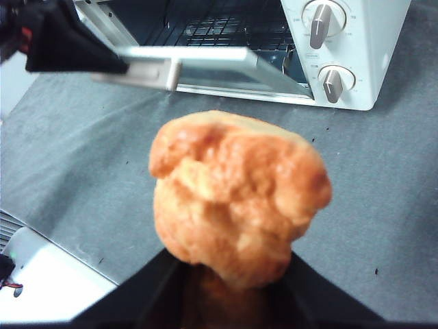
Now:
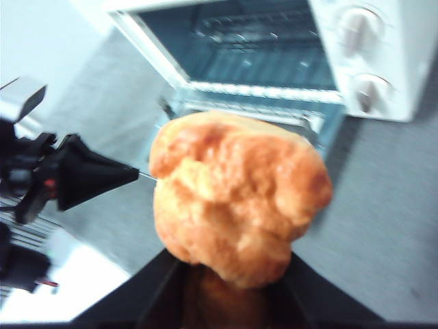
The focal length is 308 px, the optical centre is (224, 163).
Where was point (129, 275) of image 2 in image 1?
[96, 269]
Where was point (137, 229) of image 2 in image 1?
[107, 225]
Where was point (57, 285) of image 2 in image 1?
[21, 286]
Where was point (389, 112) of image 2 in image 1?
[352, 101]
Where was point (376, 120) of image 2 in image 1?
[340, 109]
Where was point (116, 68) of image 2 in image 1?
hidden
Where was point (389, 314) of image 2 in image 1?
[356, 294]
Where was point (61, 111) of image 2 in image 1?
[25, 106]
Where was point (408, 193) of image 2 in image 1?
[372, 180]
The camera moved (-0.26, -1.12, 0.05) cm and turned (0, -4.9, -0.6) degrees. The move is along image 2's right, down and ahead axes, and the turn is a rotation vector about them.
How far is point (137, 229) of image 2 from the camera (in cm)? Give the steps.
Match in image 1: (107, 225)
Lens distortion: small
Without the rotation = (107, 225) rotated by (0, 4.9, 0.6) degrees = (136, 222)
Disparity in y = 222 - 229 = -7 px, too small to triangulate
Estimated depth ~ 47.4 cm
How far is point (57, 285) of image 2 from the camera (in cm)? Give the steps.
Match in image 1: (21, 286)
Lens distortion: small
Without the rotation = (21, 286) rotated by (0, 4.9, 0.6) degrees = (56, 278)
Disparity in y = 278 - 285 = -7 px, too small to triangulate
Estimated depth ~ 49.6 cm
